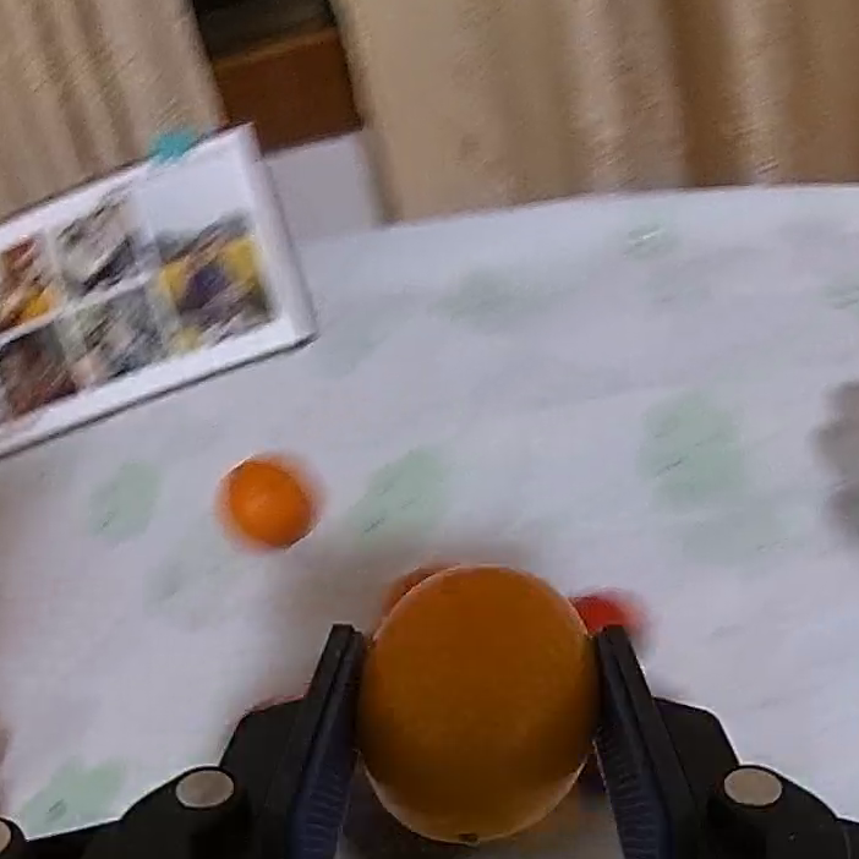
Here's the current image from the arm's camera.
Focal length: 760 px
**How wide is the small orange at (266, 493), for grasping purposes? Use centimeters. Number only.**
3.7

